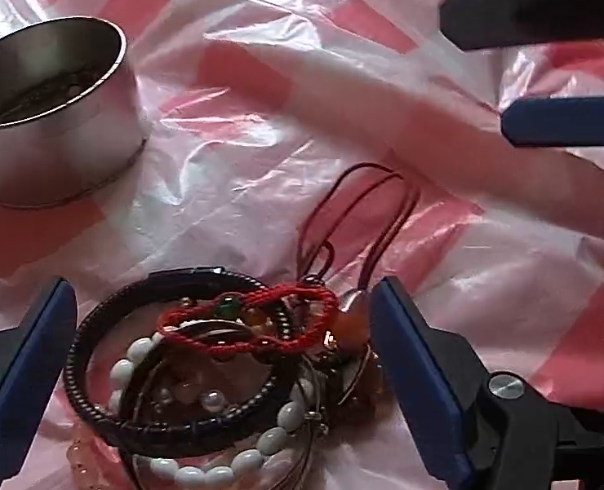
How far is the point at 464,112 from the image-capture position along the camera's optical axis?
19.5 centimetres

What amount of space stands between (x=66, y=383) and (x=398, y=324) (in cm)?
10.8

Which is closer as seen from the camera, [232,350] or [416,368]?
[416,368]

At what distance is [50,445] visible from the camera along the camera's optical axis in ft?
0.494

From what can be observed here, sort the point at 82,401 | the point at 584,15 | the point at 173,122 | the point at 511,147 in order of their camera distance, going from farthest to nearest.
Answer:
the point at 173,122 → the point at 511,147 → the point at 82,401 → the point at 584,15

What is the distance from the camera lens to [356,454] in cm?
15.0

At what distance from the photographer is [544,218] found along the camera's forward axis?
0.592ft

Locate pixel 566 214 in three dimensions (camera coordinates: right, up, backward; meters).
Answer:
(0.104, 0.007, -0.178)

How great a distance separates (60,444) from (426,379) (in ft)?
0.423

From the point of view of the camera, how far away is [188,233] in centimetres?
20.0

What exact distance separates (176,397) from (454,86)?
0.192m

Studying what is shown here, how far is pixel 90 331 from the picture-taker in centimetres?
16.9

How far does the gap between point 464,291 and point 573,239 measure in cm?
4.6

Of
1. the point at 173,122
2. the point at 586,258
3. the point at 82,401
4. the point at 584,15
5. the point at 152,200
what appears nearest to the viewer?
the point at 584,15

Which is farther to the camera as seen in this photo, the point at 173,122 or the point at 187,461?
the point at 173,122

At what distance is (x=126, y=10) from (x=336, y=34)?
0.147 m

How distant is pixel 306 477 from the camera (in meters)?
0.145

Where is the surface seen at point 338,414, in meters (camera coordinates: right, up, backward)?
(0.013, -0.056, -0.160)

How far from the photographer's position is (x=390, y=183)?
0.210 metres

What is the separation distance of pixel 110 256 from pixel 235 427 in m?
0.094

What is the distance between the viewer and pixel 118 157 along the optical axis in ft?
0.709

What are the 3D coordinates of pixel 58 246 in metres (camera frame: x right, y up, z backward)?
(-0.101, -0.003, -0.194)

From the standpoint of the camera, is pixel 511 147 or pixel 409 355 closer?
pixel 409 355
